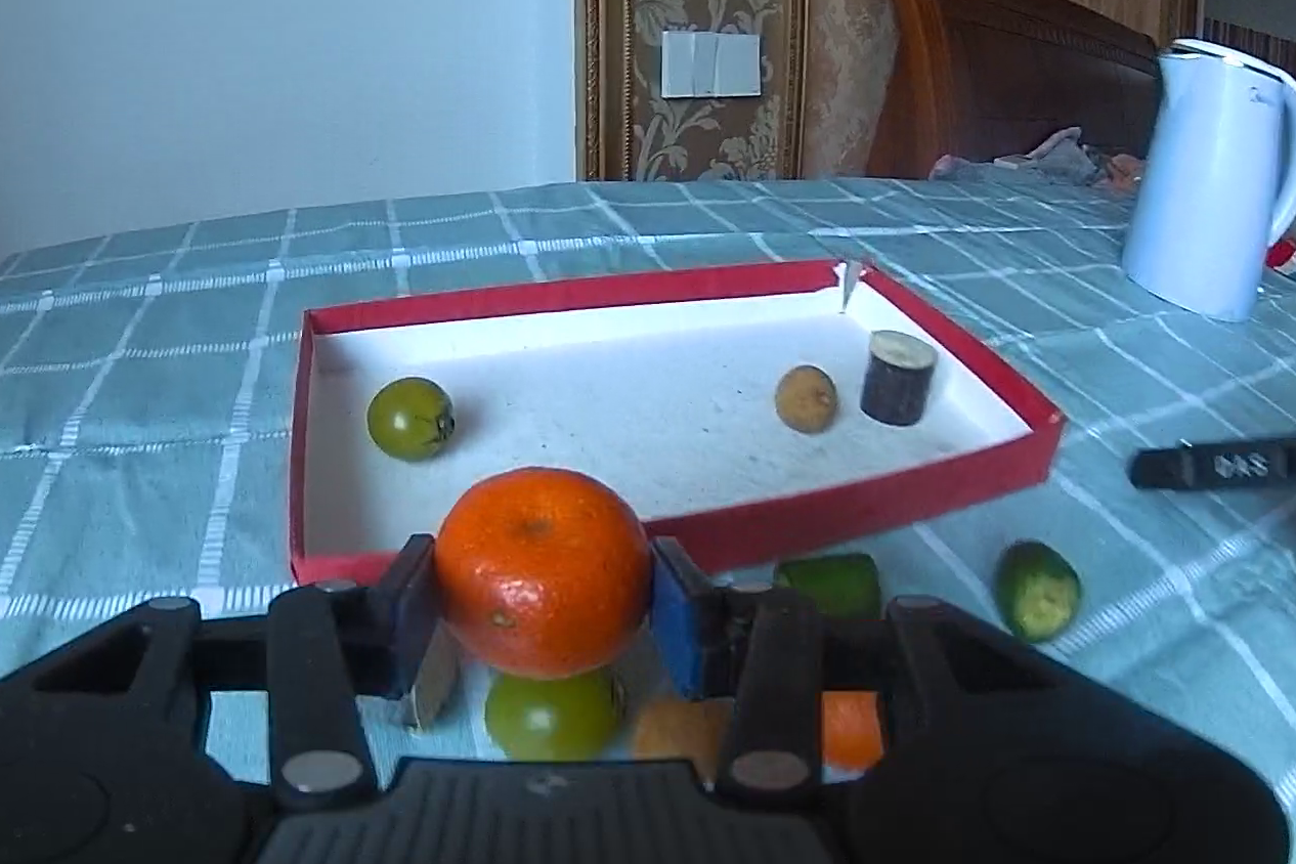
To place the wooden headboard located at (1004,62) at the green tomato located at (413,414), the robot would have to move it horizontally to the left in the image.
the depth move for the wooden headboard located at (1004,62) to reach the green tomato located at (413,414), relative to the camera, is closer
For the wooden headboard located at (1004,62) versus the green tomato located at (413,414) in the camera frame, the vertical direction is up.
